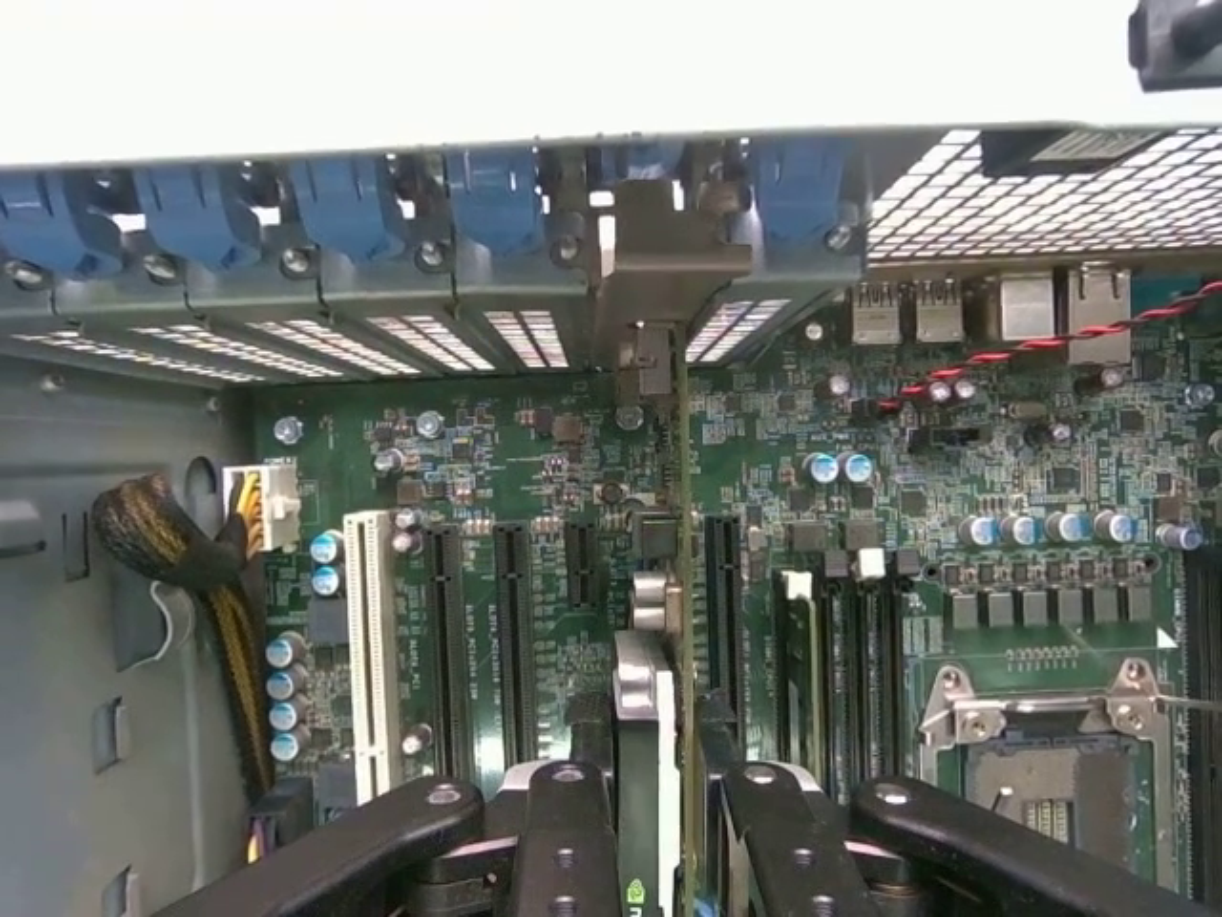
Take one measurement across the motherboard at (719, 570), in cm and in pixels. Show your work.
Physical size ≈ 26.4 cm
Opposite edges: (303, 539), (1184, 606)
Size in pixels = sqrt((1184 - 303)^2 + (606 - 539)^2) = 884 px
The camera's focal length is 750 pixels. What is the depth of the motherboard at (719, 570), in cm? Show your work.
Depth = focal length * physical size / size in pixels = 750 * 26.4 / 884 = 22.4 cm
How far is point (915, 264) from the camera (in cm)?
18.8
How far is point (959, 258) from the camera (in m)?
0.185
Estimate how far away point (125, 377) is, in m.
0.172
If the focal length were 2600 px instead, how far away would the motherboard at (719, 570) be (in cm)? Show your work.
Depth = focal length * physical size / size in pixels = 2600 * 26.4 / 884 = 77.6 cm
